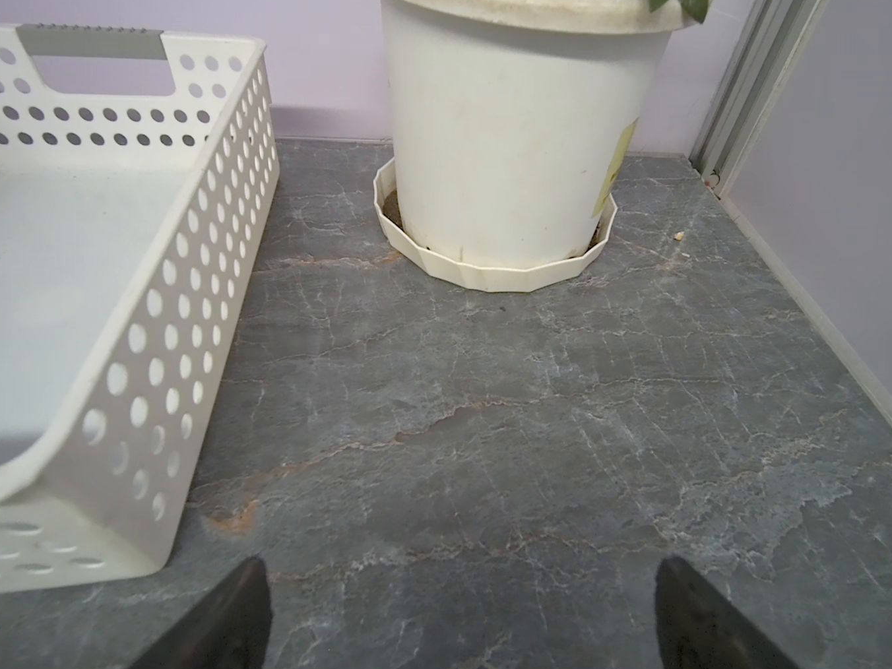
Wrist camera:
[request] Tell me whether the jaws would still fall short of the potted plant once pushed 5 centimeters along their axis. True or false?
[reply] true
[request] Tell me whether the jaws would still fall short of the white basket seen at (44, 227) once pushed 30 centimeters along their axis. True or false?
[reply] false
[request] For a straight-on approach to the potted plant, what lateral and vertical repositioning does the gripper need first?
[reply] right by 2.2 centimeters / up by 10.6 centimeters
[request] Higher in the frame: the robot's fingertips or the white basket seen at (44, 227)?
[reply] the white basket seen at (44, 227)
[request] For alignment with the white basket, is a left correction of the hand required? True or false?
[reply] true
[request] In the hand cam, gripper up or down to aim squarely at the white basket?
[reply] up
